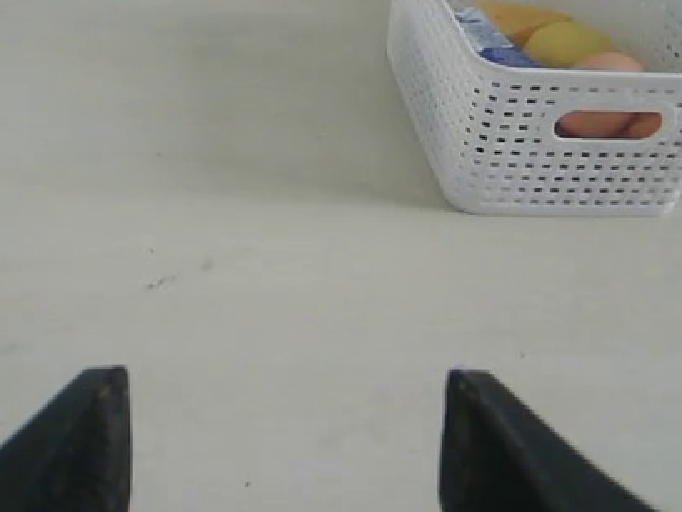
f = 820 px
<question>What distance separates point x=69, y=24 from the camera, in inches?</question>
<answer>Roughly 21.4 in from the viewpoint.</answer>
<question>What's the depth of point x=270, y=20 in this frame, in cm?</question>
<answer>It's 58.4 cm away.</answer>
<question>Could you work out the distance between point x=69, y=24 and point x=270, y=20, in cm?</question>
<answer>That's roughly 14.1 cm.</answer>
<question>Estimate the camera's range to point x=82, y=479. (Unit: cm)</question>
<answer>Roughly 9.3 cm from the viewpoint.</answer>
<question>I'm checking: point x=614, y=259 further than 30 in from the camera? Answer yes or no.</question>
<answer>No.</answer>
